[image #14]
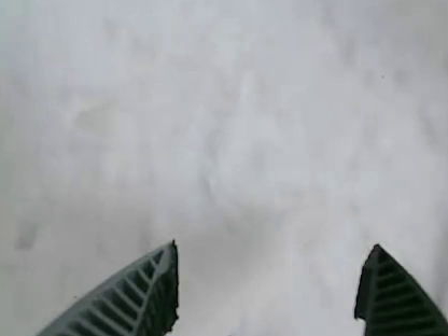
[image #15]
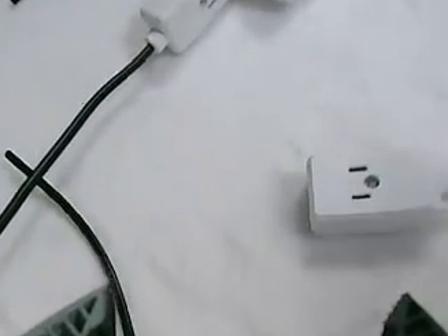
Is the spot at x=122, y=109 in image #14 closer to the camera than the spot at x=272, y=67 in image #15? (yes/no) Yes
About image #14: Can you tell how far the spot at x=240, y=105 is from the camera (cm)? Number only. 15.4
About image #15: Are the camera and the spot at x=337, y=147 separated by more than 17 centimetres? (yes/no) Yes
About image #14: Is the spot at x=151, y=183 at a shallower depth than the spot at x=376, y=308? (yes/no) No
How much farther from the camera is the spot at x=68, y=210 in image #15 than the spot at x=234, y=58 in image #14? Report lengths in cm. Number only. 9.7
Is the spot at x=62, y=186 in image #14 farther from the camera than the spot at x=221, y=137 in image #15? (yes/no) No
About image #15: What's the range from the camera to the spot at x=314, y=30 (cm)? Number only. 27.2
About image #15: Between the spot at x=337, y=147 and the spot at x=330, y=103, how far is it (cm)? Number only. 1.9
